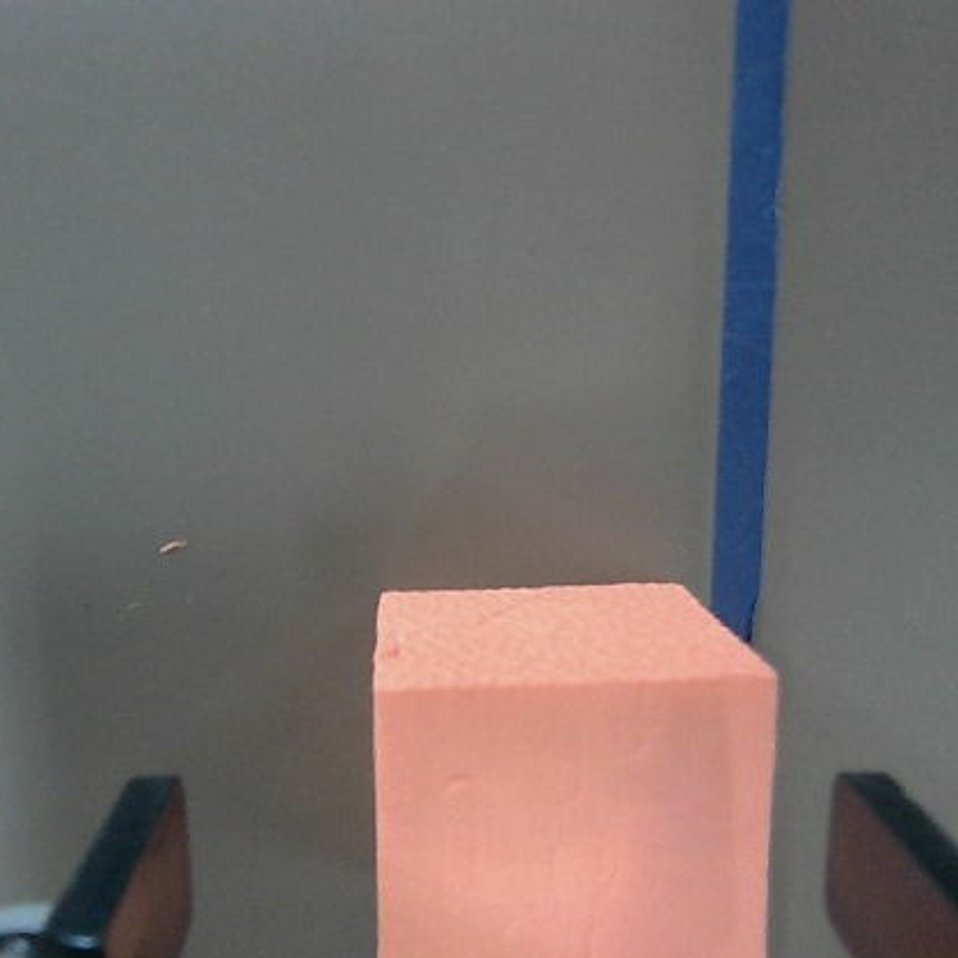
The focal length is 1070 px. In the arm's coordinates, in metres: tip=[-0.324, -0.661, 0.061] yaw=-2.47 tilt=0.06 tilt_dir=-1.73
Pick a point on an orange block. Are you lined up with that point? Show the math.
Orange block: pixel (575, 737)
Going straight down, the gripper lands at: (504, 804)
Gap right in the picture: about 0.011 m
Gap up in the picture: about 0.010 m
Picture right, in the arm's axes = (cos(yaw), sin(yaw)) = (cos(-2.47), sin(-2.47)) = (-0.783, -0.622)
Picture up, in the arm's axes = (-sin(yaw), cos(yaw)) = (0.622, -0.783)
Move = gap right * picture right + gap up * picture up = 0.011 * (-0.783, -0.622) + 0.010 * (0.622, -0.783) = (-0.002, -0.015) m
New position = tip + move = (-0.324, -0.661) + (-0.002, -0.015) = (-0.326, -0.676) m
Distance to move = sqrt((-0.002)^2 + (-0.015)^2) = 0.015 m
Lined up (within 0.02 m)? 0.015 < 0.02, so yes
